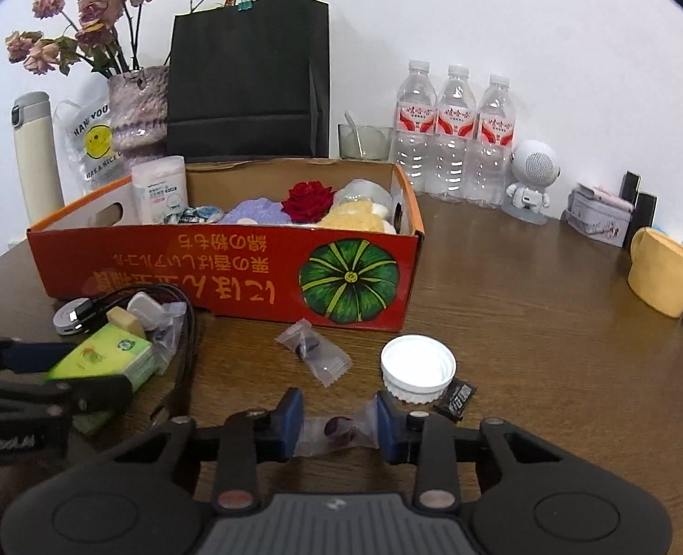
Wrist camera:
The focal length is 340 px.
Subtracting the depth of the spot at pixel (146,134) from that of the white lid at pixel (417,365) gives -31 centimetres.
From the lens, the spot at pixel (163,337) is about 19 centimetres away.
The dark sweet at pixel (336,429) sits 15 centimetres from the camera.
